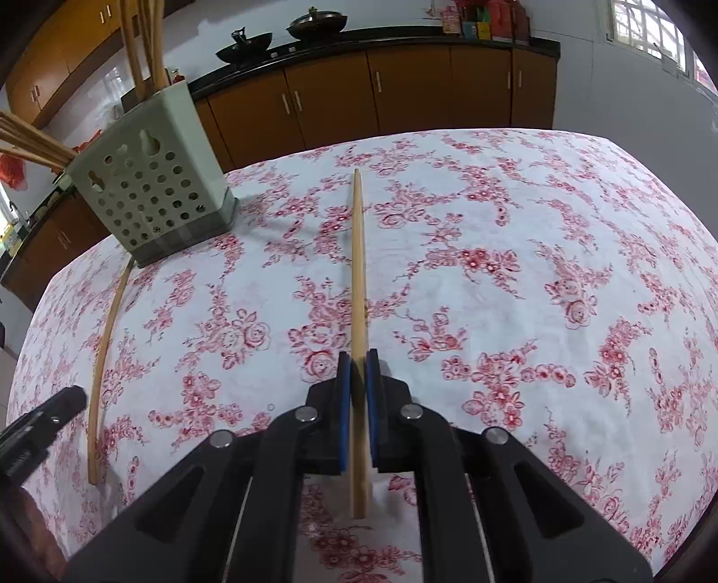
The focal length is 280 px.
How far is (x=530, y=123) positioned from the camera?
1178 mm

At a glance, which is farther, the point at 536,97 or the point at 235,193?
the point at 536,97

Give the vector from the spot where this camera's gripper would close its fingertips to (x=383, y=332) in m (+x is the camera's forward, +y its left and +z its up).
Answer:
(0.010, -0.012, 0.016)

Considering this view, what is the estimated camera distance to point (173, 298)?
182 millimetres

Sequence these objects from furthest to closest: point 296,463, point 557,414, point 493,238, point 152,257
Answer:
1. point 152,257
2. point 493,238
3. point 557,414
4. point 296,463

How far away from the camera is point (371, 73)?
959mm

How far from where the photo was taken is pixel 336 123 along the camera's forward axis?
1138 mm

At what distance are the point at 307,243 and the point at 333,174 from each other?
0.103m

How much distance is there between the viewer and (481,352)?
12.3cm

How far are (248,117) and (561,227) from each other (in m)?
1.325

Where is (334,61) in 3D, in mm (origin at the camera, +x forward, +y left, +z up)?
(892, 100, 1016)

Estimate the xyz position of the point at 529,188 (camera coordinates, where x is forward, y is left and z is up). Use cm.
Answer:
(20.3, -15.7, 9.5)

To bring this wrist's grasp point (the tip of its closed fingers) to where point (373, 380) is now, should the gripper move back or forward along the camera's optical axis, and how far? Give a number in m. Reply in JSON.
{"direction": "back", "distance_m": 0.039}

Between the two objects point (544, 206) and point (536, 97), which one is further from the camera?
point (536, 97)

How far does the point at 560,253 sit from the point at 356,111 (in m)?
1.270

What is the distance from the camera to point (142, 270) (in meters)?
0.223

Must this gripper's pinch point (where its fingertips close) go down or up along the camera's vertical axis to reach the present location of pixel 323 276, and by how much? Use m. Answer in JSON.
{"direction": "up", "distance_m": 0.047}

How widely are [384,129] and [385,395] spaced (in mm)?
1401

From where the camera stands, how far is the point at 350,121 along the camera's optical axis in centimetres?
114.1

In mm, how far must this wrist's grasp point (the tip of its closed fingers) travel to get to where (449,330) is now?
49

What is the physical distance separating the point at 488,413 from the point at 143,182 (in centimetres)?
28.3

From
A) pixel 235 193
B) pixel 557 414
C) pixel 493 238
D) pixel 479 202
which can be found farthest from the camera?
pixel 235 193

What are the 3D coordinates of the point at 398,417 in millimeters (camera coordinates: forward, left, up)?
(73, -12, -36)

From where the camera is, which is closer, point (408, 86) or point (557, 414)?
point (557, 414)

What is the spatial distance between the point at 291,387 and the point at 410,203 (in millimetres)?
160

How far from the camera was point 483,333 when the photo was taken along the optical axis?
129mm

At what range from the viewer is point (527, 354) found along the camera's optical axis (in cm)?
11.7
